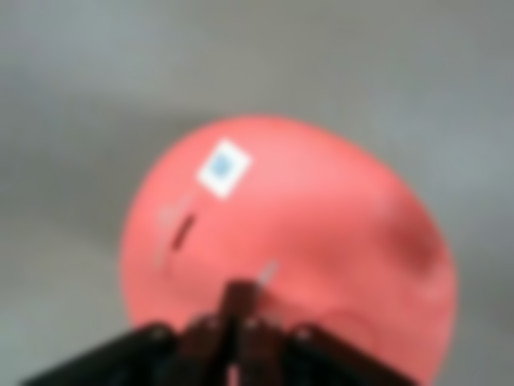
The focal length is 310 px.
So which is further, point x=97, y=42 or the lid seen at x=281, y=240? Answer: point x=97, y=42
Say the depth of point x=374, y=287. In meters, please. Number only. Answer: 0.148
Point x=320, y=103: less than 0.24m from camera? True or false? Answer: False.
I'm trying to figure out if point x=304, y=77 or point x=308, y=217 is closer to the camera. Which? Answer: point x=308, y=217
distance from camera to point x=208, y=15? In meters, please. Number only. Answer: 0.314
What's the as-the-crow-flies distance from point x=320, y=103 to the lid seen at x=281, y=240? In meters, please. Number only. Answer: 0.226
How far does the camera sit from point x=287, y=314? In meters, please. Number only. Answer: 0.158
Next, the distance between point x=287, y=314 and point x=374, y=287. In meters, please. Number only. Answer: 0.045
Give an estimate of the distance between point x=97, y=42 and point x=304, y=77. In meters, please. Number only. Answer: 0.217
